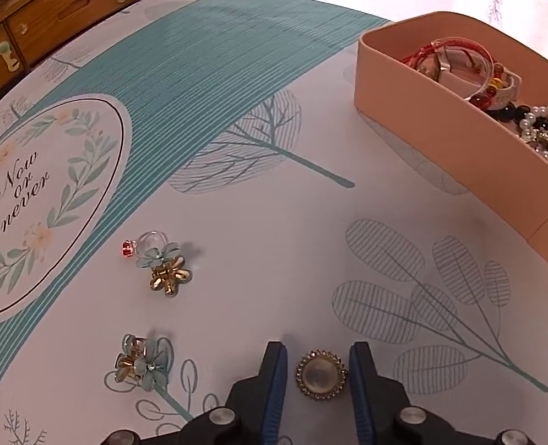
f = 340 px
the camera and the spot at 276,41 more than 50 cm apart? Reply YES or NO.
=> NO
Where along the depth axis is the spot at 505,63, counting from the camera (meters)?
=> approx. 0.20 m
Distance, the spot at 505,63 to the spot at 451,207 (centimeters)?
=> approx. 15 cm
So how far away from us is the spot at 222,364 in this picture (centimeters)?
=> approx. 13 cm
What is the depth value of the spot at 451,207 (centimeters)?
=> approx. 16 cm
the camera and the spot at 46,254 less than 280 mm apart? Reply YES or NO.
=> YES
